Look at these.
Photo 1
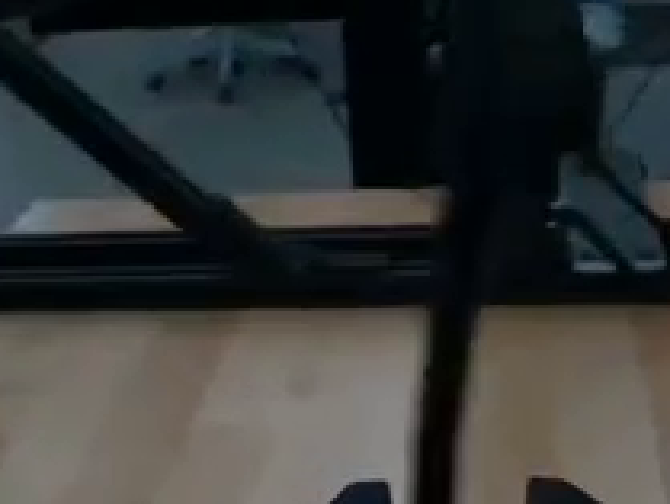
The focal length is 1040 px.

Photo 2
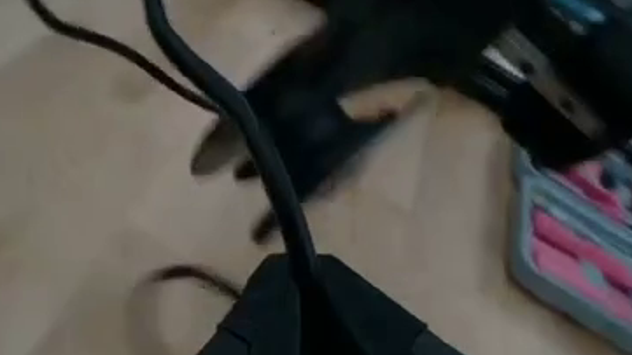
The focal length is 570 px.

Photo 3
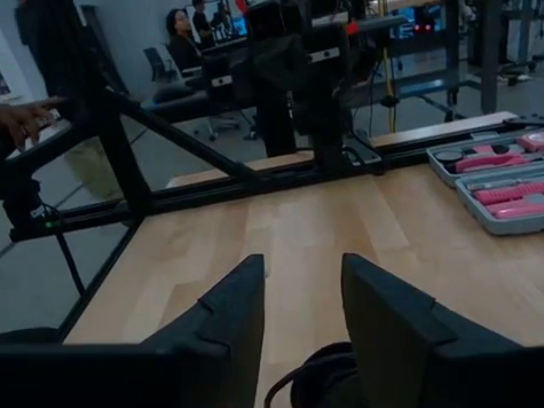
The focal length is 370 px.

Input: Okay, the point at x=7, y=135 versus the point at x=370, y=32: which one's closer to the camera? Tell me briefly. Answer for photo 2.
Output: The point at x=370, y=32.
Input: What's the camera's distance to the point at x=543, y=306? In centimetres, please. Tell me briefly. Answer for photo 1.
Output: Roughly 56.9cm from the viewpoint.
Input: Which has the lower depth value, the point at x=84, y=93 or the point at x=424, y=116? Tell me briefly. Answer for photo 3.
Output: The point at x=84, y=93, I think.
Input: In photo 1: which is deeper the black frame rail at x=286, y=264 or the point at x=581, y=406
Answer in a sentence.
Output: The black frame rail at x=286, y=264 is further away.
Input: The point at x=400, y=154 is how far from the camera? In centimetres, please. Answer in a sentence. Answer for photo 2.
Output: I'd say 49.8cm.
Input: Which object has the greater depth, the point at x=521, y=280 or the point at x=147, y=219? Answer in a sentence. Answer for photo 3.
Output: I think the point at x=147, y=219.
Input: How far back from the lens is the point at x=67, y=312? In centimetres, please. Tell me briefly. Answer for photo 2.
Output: 26.9cm.
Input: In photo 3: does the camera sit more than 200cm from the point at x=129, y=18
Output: Yes
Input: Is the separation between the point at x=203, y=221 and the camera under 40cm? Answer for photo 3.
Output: No
